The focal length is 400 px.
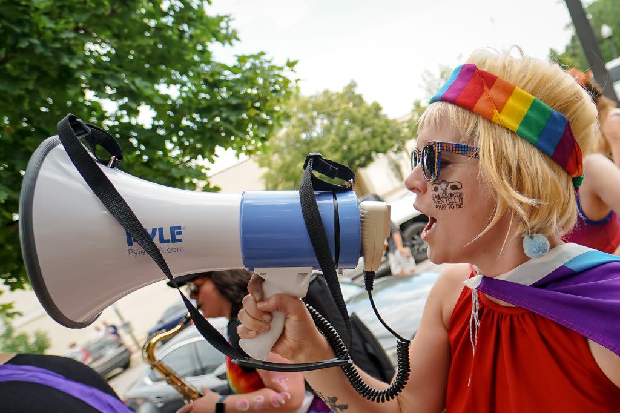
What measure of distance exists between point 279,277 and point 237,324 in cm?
102

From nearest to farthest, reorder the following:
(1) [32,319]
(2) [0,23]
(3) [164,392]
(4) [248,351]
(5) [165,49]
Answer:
(4) [248,351] → (2) [0,23] → (5) [165,49] → (3) [164,392] → (1) [32,319]

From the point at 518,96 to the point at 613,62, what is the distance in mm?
11423

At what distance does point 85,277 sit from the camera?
3.20 feet

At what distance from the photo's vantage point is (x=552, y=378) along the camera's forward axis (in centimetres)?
98

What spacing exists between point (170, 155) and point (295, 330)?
1851mm

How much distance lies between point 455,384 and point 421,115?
0.85m

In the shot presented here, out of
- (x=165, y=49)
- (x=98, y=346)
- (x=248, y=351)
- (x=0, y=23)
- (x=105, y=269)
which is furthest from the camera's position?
(x=98, y=346)

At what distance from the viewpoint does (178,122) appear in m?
2.56

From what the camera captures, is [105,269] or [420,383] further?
[420,383]

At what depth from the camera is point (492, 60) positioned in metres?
1.17

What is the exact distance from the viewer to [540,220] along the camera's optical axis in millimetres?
1069

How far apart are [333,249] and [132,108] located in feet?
5.86

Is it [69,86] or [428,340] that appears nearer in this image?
[428,340]

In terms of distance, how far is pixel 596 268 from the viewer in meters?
1.01

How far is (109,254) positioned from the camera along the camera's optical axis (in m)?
0.99

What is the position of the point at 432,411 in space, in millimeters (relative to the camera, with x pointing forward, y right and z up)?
(1316, 402, -673)

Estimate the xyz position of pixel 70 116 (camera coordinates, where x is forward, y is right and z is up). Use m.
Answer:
(1.03, -0.62, 0.23)

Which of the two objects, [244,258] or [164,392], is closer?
[244,258]

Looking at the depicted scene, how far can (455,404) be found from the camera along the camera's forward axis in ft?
4.03

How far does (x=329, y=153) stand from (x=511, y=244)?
588 inches

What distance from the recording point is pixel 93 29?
7.29 feet

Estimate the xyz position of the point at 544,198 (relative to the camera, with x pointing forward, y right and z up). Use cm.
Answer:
(106, 62, 2)
